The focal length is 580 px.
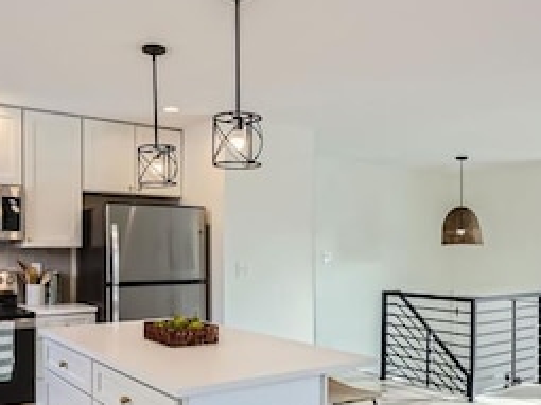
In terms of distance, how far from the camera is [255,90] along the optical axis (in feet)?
12.5

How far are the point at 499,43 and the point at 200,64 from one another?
155 centimetres

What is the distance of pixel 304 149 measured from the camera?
505cm

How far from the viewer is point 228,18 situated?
2688 mm

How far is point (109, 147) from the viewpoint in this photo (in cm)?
462

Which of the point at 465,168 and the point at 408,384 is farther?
the point at 465,168

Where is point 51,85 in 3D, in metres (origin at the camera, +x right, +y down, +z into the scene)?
(-1.39, -0.72, 3.70)

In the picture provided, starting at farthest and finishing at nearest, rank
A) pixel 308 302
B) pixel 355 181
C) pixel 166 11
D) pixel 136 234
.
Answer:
pixel 355 181 > pixel 308 302 > pixel 136 234 > pixel 166 11

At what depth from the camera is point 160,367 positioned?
206 centimetres

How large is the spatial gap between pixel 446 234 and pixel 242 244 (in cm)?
303

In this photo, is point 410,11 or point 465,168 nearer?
point 410,11

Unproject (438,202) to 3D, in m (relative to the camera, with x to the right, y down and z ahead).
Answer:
(2.21, 0.04, 7.99)

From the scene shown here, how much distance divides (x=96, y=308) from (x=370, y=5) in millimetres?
2822

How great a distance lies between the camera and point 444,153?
642cm

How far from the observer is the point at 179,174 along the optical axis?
16.3ft

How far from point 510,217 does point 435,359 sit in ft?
6.95

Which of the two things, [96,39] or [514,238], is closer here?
[96,39]

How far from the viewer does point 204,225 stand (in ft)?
15.1

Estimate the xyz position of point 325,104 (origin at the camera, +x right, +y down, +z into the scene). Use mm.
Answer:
(376, -670, 4260)

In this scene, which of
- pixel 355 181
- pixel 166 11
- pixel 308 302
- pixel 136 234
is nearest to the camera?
pixel 166 11

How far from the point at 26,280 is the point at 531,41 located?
3.66m

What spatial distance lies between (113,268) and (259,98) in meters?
1.57

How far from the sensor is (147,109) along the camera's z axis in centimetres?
431
